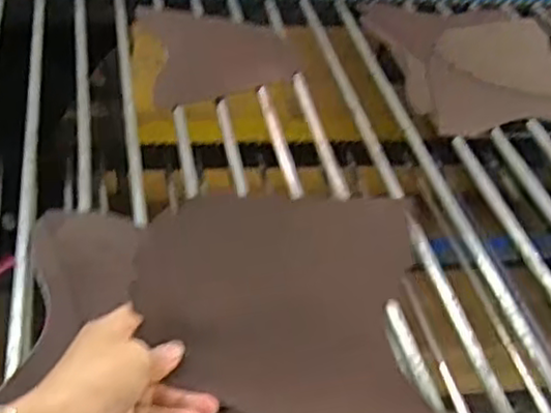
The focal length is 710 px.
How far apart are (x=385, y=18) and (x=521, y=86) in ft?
0.790

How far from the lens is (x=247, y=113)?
881 millimetres

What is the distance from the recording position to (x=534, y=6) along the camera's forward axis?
121.5 centimetres

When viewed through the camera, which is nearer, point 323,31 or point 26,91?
point 26,91

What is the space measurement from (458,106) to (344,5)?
0.278 meters

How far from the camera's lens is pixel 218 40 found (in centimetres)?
100.5

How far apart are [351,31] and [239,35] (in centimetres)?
16.8

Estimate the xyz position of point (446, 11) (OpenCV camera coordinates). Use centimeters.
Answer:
(26.7, -30.5, 115.5)

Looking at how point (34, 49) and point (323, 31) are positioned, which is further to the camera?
point (323, 31)

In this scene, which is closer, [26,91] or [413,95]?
[26,91]

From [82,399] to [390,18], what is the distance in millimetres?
896

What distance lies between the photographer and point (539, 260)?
2.446 feet

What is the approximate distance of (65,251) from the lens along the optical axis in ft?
2.162

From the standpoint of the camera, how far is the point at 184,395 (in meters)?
0.438

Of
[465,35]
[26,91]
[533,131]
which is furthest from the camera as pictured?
[465,35]

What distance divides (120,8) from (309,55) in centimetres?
27.9

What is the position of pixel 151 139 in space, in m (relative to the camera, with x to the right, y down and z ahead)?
(-0.144, -0.078, 0.821)

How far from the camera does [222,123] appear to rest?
2.825 feet

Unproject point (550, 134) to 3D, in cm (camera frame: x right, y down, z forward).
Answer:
(34.6, -9.1, 93.6)

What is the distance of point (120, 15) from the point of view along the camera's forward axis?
3.307 ft

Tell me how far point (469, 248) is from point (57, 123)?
18.85 inches

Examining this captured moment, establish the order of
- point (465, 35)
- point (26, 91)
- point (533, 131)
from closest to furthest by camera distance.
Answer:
point (26, 91) → point (533, 131) → point (465, 35)

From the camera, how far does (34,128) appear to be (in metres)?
0.800
